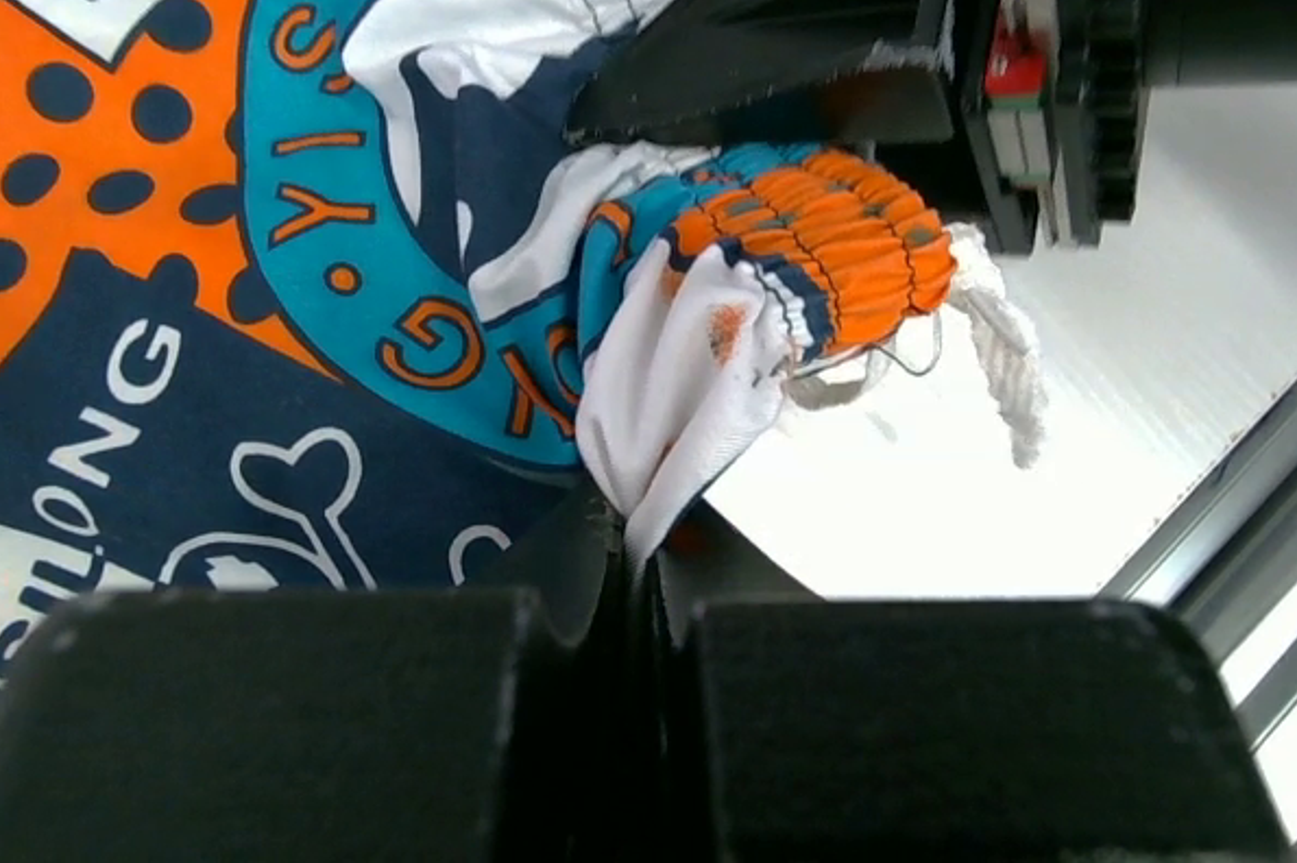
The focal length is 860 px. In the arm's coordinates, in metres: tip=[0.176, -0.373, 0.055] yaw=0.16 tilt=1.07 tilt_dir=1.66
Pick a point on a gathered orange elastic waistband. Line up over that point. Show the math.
Gathered orange elastic waistband: at (825, 245)
Going straight down, the gripper lands at: (625, 452)
Gap right in the picture ≈ 0.026 m
Gap up in the picture ≈ 0.026 m
Picture right, in the arm's axes = (cos(yaw), sin(yaw)) = (cos(0.16), sin(0.16)) = (0.987, 0.159)
Picture up, in the arm's axes = (-sin(yaw), cos(yaw)) = (-0.159, 0.987)
Move = gap right · picture right + gap up · picture up = 0.026 · (0.987, 0.159) + 0.026 · (-0.159, 0.987) = (0.022, 0.030) m
Goal = tip + move = (0.176, -0.373) + (0.022, 0.030) = (0.198, -0.343) m
Length of the move = √(0.022² + 0.030²) = 0.037 m
Already lined up (within 0.02 m)? 0.037 ≥ 0.02, so no
